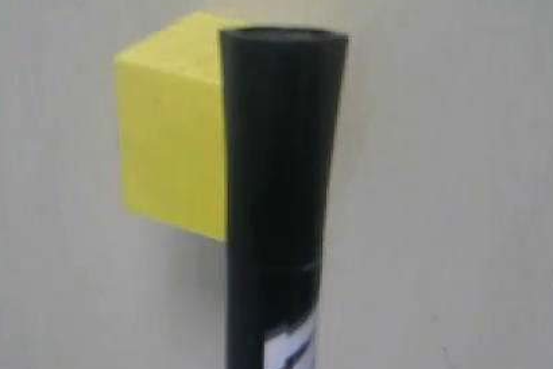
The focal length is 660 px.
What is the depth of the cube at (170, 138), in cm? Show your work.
Actual span ≈ 7.5 cm
Endpoints: (163, 221), (181, 17)
Span in the image = √((181 − 163)² + (221 − 17)²) = 205 px
Depth = focal length × actual span / span in the image = 660 × 7.5 / 205 = 24.1 cm
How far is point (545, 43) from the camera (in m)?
0.22
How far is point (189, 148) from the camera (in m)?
0.22
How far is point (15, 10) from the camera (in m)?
0.29
